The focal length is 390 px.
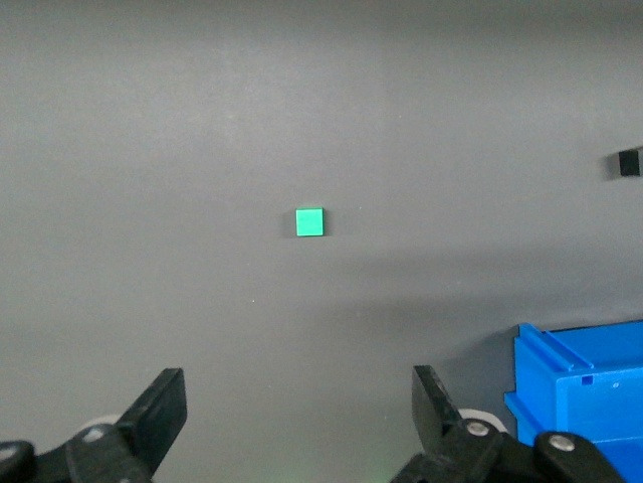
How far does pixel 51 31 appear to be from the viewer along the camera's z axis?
51.6 cm

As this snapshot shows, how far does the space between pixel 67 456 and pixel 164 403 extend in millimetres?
35

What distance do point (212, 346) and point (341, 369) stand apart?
0.21m

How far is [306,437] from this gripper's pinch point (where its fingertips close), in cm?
54.1

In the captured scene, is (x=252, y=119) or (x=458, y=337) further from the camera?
(x=458, y=337)

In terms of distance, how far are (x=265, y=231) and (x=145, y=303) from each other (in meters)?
0.22

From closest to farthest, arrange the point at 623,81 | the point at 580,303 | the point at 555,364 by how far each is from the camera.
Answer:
the point at 555,364 → the point at 623,81 → the point at 580,303

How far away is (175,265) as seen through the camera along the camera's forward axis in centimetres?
58.2

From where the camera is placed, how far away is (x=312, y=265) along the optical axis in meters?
0.58

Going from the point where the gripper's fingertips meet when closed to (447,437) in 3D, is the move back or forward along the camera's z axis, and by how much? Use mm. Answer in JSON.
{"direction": "back", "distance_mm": 59}

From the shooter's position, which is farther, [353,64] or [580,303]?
[580,303]

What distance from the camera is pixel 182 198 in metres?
0.56

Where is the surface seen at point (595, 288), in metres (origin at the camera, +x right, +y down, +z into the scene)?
(0.408, 0.064, 0.582)

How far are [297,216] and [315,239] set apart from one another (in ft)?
0.18

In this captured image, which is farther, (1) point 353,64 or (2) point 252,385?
(2) point 252,385

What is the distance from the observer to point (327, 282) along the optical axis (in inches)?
23.06

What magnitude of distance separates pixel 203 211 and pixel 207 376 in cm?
26.5

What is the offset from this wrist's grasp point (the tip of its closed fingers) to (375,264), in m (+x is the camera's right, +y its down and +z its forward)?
(0.085, -0.035, 0.414)

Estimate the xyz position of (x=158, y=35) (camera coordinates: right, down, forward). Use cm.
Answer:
(-22.2, -28.0, 51.5)

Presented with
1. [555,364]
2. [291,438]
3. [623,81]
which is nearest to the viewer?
[555,364]

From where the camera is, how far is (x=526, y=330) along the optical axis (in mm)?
579

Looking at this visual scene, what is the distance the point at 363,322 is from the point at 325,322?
0.192ft

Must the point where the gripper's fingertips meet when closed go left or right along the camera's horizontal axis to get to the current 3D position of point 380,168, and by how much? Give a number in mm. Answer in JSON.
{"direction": "right", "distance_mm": 89}

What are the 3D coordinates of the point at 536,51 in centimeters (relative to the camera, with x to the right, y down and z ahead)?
(28.2, -25.8, 51.4)

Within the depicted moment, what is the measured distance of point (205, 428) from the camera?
64.0 centimetres

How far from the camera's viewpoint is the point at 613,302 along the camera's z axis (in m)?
0.59

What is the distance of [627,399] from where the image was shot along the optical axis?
0.62 m
